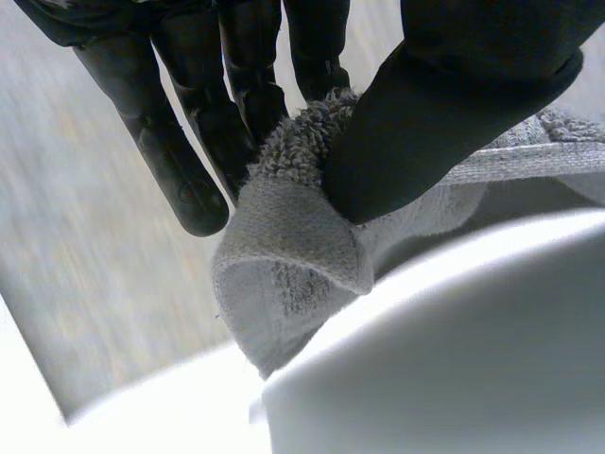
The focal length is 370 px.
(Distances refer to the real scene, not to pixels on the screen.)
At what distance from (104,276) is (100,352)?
121 mm

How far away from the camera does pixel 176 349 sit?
23.75 inches

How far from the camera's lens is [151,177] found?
1.885 feet

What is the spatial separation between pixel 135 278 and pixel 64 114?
0.265 m

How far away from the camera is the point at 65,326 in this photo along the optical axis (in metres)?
0.566

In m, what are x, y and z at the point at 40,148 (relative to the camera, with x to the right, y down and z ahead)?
(-0.386, -0.119, 0.539)

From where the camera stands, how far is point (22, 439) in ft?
1.529

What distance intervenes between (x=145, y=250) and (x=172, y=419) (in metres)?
0.254

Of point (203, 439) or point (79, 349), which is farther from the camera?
point (79, 349)

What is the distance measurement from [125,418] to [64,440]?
9.1cm

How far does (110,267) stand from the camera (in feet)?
1.880

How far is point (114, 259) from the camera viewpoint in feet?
1.881

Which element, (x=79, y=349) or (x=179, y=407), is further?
(x=79, y=349)

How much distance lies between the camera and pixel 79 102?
54.5 cm

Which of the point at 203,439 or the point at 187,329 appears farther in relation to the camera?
the point at 187,329

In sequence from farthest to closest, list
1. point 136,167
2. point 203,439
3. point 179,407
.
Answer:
point 136,167 → point 179,407 → point 203,439

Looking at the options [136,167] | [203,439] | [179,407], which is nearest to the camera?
[203,439]

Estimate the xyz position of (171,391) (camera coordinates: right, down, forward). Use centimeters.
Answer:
(-18.9, 23.1, 53.0)

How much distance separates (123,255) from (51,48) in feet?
1.041

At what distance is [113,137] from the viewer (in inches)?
22.00

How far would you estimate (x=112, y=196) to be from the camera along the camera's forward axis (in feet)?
1.853

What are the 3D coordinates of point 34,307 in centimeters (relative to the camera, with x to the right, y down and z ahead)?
(-40.6, 11.7, 55.5)

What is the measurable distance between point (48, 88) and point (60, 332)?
36.5 centimetres
